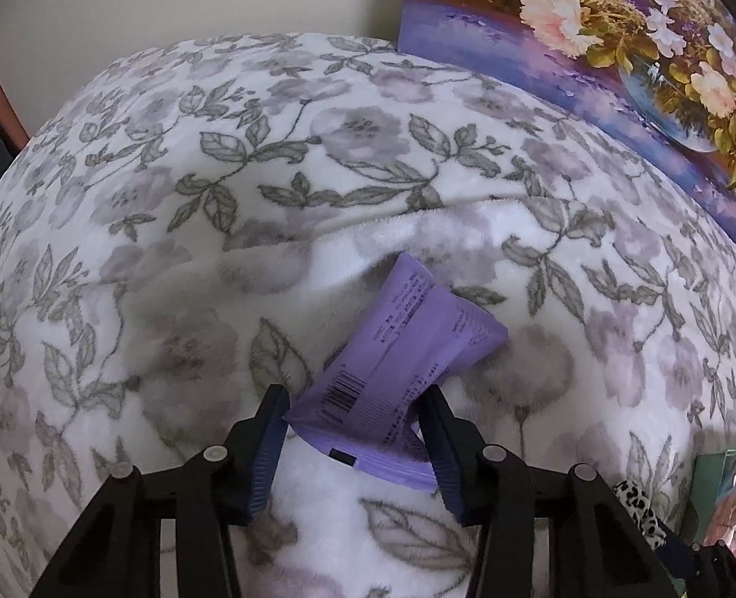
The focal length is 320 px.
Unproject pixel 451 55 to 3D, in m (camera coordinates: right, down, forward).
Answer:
(0.088, -0.246, 0.251)

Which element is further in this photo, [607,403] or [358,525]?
[607,403]

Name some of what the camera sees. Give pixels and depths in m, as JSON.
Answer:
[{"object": "buckled purple packet", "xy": [395, 364], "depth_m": 0.114}, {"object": "floral blanket", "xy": [299, 170], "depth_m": 0.181}]

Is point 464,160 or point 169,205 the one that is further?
point 464,160

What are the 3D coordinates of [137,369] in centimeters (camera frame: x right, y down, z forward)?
(-11.4, 3.4, 12.7)

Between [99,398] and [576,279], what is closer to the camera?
[99,398]

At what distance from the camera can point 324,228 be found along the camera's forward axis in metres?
0.17

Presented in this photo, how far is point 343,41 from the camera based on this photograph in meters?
0.27

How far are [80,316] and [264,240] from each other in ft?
0.40

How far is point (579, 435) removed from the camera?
0.420ft

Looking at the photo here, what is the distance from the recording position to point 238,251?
0.472 ft

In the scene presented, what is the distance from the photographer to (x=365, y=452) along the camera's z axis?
103 millimetres

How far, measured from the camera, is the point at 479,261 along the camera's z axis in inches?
6.41

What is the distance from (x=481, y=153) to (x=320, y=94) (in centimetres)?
13.2

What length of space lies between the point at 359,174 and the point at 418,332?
4.32 inches

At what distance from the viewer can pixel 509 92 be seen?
9.66 inches

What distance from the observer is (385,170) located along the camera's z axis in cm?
18.5

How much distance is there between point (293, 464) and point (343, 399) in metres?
0.04
